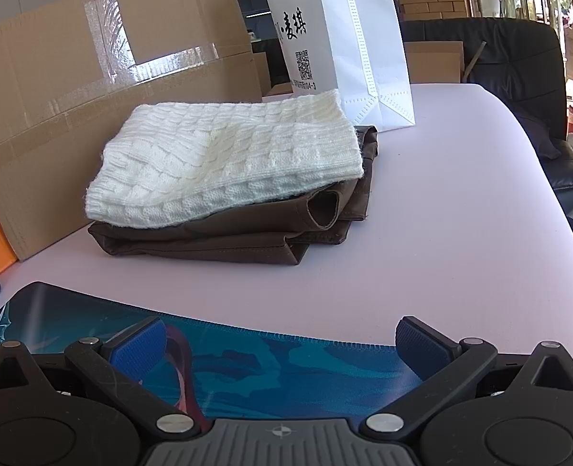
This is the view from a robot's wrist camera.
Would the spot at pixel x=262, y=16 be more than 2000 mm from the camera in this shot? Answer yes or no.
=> Yes
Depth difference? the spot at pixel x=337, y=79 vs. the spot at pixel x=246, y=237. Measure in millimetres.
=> 164 mm
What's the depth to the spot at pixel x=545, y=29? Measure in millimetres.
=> 975 mm
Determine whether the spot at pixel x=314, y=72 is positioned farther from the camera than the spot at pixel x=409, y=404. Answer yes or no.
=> Yes
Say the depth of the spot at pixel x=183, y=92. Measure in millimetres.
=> 436 mm
